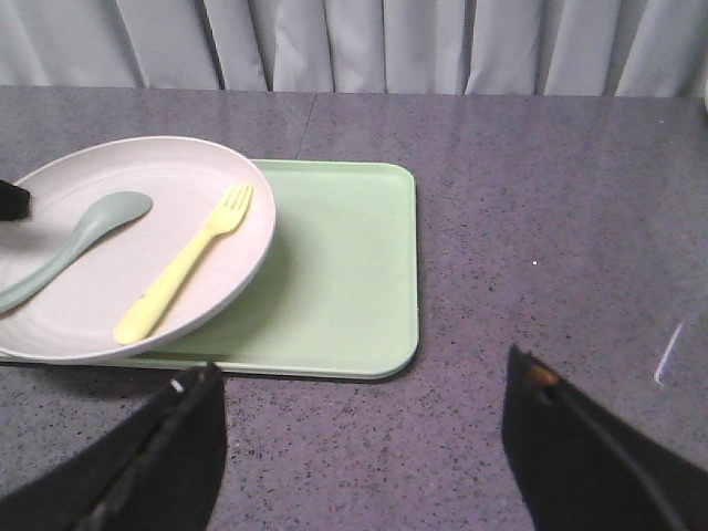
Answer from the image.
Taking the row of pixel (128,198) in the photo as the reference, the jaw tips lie below it.
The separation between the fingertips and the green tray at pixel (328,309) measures 29.7 centimetres.
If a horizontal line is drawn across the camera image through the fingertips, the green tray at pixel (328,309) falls above it.
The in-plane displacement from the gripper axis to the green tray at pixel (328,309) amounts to 2.2 centimetres left and 11.4 centimetres down.
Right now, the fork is 32.9 centimetres from the gripper tips.
